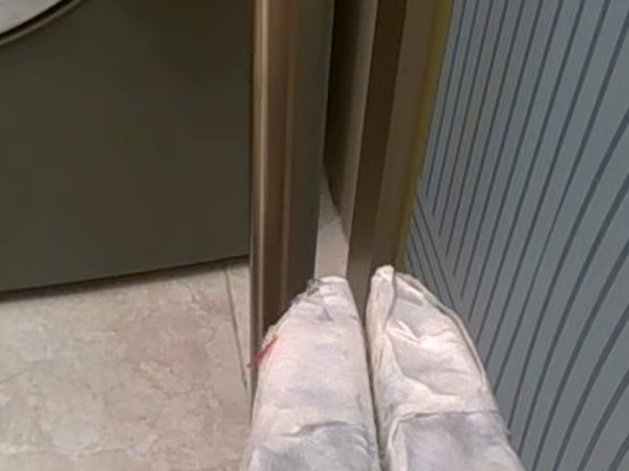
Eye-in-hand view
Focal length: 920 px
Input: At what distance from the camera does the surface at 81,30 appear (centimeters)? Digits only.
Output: 71.6
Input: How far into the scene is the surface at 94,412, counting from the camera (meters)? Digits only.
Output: 0.835
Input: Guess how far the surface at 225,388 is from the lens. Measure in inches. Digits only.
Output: 34.0
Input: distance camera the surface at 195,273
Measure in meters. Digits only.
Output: 0.957
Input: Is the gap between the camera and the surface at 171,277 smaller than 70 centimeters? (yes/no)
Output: no
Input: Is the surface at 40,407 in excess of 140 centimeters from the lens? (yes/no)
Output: no
